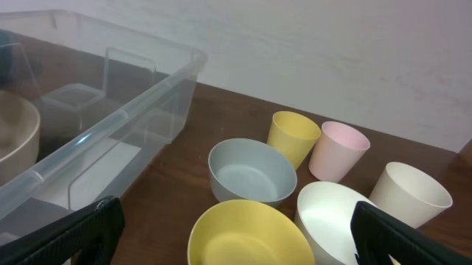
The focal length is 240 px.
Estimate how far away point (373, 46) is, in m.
0.52
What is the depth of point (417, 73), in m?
0.54
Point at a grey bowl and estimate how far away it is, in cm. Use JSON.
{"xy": [253, 173], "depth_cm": 36.7}
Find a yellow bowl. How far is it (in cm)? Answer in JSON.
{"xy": [243, 234], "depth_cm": 27.0}
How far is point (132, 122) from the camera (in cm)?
21.0
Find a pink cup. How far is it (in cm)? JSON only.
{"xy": [341, 146], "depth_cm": 34.1}
